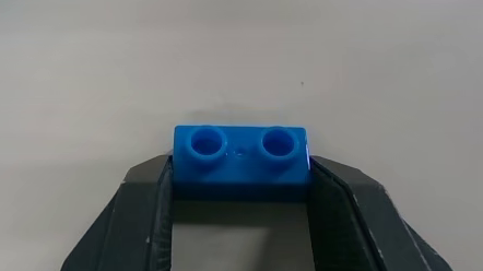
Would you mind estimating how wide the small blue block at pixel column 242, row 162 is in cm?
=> 1.7
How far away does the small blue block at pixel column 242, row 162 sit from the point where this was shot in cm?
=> 9.8
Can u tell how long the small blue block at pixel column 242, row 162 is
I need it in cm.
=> 3.2
